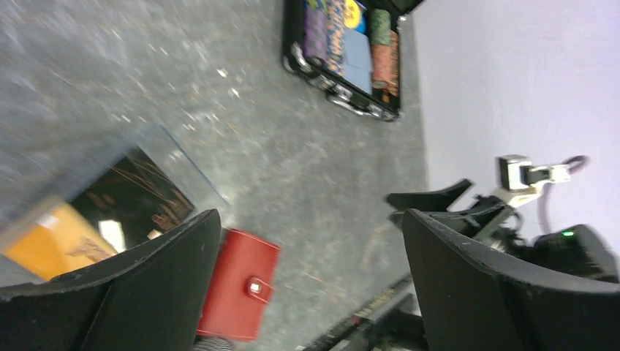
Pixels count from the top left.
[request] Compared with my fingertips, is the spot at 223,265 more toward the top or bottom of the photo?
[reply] Bottom
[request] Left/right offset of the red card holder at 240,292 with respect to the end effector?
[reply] 0.08m to the left
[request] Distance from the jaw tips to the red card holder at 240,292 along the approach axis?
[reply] Approx. 0.04m
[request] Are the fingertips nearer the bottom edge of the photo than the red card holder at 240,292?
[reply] No
